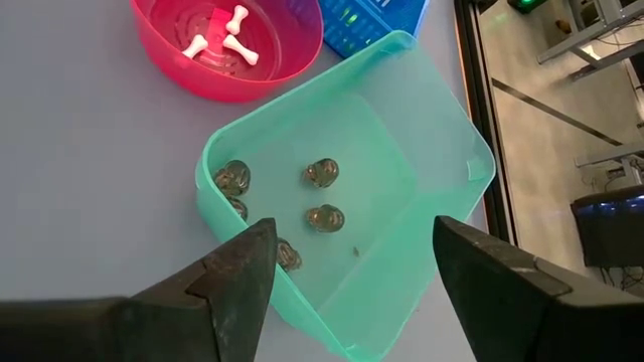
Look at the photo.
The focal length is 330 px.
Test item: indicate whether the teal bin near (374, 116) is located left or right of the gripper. right
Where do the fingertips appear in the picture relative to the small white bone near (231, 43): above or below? below
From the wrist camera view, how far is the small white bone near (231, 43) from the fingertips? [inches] 6.8 in
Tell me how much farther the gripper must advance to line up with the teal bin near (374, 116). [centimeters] 19.1 cm
